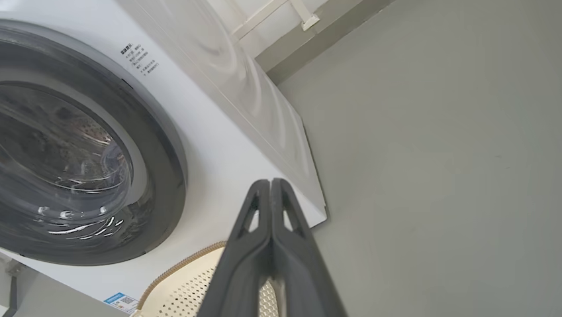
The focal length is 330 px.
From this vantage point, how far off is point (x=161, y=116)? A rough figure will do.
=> 451 millimetres
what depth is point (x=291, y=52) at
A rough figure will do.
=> 1177 millimetres
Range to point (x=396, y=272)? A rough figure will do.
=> 520 millimetres
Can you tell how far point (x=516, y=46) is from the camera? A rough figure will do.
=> 650 millimetres
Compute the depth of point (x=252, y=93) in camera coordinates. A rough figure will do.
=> 637 millimetres
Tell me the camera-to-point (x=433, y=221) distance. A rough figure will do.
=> 533 millimetres
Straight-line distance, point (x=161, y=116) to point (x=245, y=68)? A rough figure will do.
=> 278 millimetres
